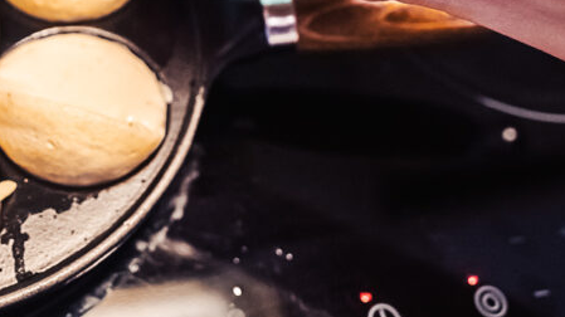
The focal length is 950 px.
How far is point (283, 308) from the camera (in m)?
0.307
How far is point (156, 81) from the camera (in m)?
0.325
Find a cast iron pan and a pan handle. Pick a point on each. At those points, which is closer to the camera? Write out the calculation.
Cast iron pan: at (35, 214), depth: about 30.2 cm
Pan handle: at (351, 22), depth: about 34.9 cm
Depths: 30.2 < 34.9
Closer: cast iron pan
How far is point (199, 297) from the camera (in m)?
0.308
